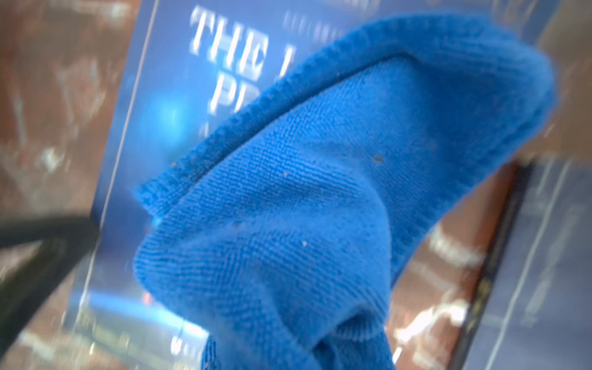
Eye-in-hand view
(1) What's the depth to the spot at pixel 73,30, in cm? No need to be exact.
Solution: 10
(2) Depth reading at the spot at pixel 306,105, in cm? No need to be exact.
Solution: 8
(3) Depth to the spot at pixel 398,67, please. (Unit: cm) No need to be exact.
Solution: 8
